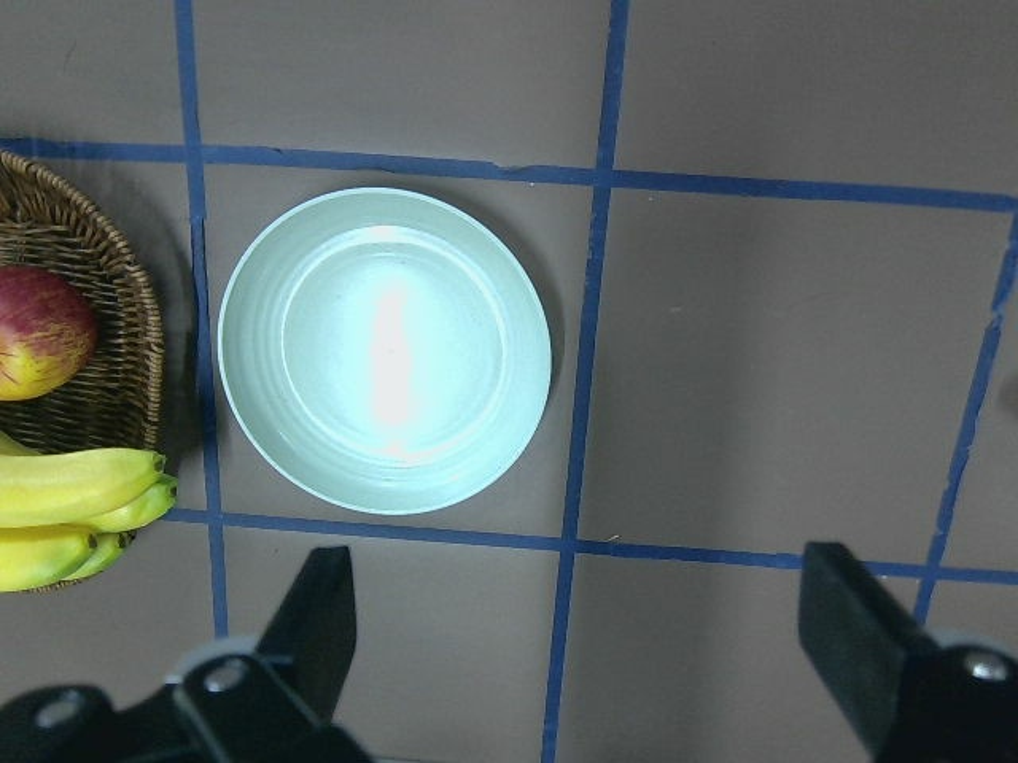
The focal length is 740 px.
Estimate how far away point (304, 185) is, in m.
0.433
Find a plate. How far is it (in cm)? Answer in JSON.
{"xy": [385, 350], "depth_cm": 45.2}
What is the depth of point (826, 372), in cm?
45.2
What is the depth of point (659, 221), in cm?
43.1
